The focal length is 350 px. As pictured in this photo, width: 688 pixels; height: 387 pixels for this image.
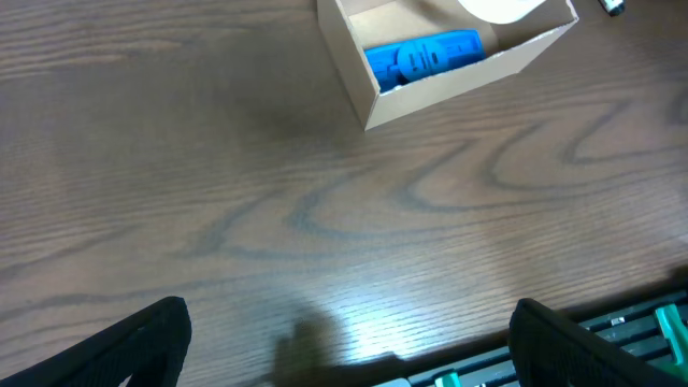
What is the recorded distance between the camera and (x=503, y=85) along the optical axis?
389 mm

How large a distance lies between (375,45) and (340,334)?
30.8 cm

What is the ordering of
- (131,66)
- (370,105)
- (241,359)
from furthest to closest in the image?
(131,66)
(241,359)
(370,105)

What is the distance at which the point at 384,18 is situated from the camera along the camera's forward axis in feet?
1.277

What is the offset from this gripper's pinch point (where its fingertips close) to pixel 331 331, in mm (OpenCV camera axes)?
(-14, 102, 250)

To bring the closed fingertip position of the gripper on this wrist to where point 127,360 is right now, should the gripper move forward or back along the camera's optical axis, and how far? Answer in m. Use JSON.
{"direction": "back", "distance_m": 0.025}

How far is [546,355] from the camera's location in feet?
0.258

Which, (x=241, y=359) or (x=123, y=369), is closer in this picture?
(x=123, y=369)

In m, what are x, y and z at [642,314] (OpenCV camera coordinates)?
(0.301, 0.123, 0.352)

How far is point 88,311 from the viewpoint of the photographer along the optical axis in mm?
334

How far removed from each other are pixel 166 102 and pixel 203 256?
0.545 ft

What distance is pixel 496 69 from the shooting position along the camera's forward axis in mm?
345

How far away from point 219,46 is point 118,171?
0.168 m

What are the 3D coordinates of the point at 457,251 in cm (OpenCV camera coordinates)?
(11.5, 5.9, 36.3)

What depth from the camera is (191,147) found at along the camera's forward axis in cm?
36.0

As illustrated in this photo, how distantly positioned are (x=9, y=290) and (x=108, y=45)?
26.3 cm

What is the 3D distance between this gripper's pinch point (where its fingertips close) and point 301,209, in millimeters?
268

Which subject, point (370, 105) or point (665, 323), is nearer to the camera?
point (370, 105)

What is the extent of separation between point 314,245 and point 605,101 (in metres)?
0.366

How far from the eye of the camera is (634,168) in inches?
15.17

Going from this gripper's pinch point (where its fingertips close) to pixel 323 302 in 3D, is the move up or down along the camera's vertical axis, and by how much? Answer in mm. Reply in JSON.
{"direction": "down", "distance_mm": 74}

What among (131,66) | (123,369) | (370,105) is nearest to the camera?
(123,369)

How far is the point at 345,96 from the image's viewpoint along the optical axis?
0.377 metres

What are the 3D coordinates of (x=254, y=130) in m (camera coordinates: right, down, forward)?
(-0.097, -0.067, 0.366)

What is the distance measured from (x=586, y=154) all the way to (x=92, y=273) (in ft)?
1.744

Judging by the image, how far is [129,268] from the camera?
1.121ft
